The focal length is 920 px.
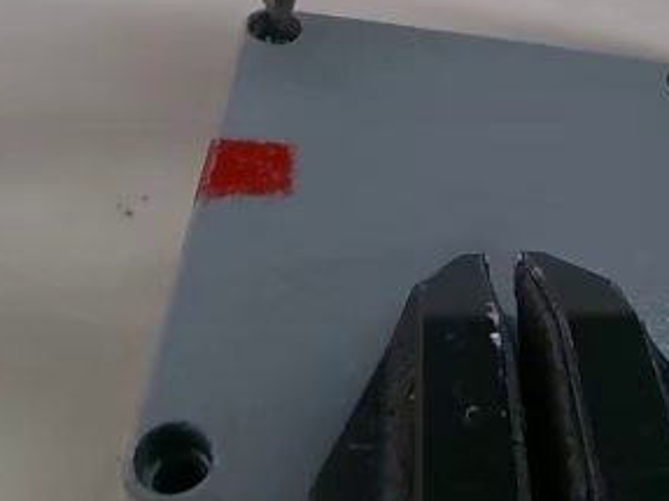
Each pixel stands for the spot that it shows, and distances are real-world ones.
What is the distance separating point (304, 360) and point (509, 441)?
3.7 centimetres

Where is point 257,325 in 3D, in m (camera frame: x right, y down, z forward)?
(-0.008, 0.008, 0.102)

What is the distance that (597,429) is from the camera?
6.6cm

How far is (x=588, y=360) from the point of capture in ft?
0.239

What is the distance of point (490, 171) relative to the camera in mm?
116

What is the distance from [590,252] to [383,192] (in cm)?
2.7

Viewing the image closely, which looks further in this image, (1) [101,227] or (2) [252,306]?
(1) [101,227]

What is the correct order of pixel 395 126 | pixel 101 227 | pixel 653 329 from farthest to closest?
pixel 101 227
pixel 395 126
pixel 653 329

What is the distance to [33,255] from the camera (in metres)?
0.168

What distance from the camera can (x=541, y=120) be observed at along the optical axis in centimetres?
12.3

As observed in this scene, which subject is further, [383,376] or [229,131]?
[229,131]

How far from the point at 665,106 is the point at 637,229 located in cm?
2.5

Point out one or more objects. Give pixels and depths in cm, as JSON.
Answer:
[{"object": "lid", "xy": [465, 178], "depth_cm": 11.6}]

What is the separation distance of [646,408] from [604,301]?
0.017m

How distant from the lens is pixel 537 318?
8.5 cm

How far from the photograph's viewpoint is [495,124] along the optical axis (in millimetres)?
123

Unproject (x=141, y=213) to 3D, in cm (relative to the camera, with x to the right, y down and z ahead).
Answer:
(-3.6, -0.7, 17.6)

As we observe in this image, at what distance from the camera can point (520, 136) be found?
0.397 feet
